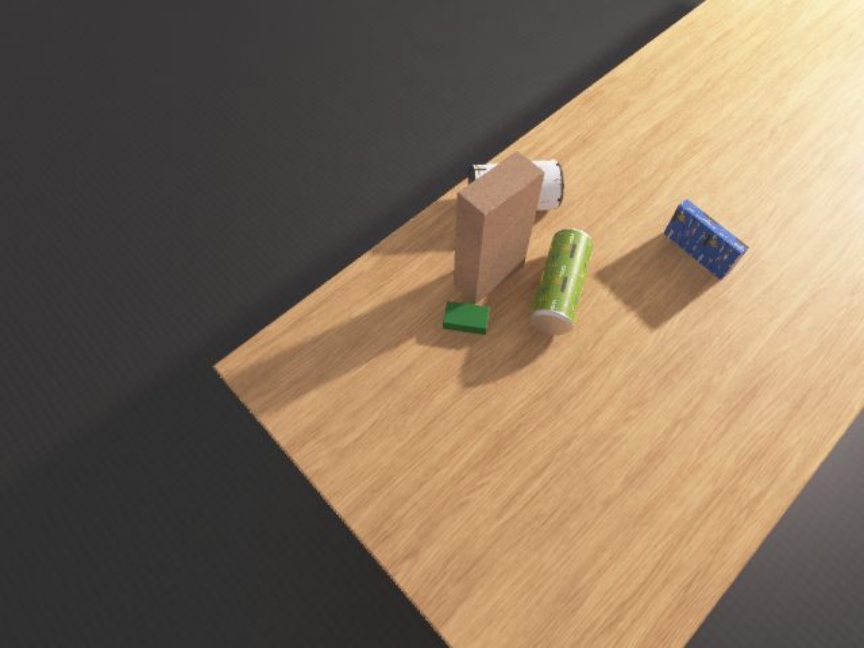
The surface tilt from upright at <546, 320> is 2 deg.
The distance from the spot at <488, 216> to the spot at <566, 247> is 0.169 m.
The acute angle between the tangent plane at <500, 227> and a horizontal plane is 90 deg.
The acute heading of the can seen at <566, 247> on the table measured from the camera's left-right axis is 72 deg.
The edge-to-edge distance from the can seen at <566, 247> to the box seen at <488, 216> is 0.026 m.
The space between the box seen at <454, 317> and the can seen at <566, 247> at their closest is 0.050 m.
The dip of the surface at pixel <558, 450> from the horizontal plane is 0 deg.
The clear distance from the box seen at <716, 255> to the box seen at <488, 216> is 0.202 m.
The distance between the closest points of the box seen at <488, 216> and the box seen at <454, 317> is 0.009 m.
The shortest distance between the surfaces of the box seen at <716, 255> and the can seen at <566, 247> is 0.116 m.
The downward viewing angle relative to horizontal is 61 deg.
